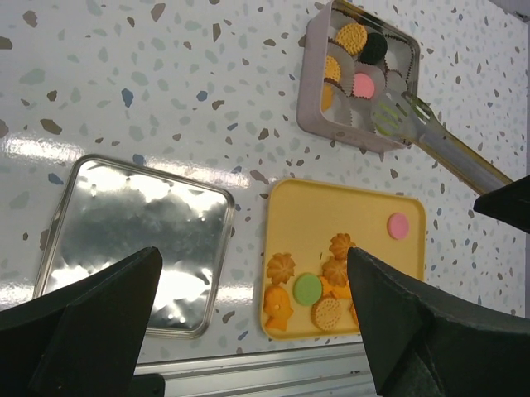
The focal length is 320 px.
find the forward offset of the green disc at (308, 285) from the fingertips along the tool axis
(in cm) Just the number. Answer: 13.3
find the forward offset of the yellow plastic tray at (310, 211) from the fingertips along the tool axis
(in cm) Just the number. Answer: 22.1
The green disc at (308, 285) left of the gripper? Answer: nope
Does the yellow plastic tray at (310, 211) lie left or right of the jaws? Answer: right
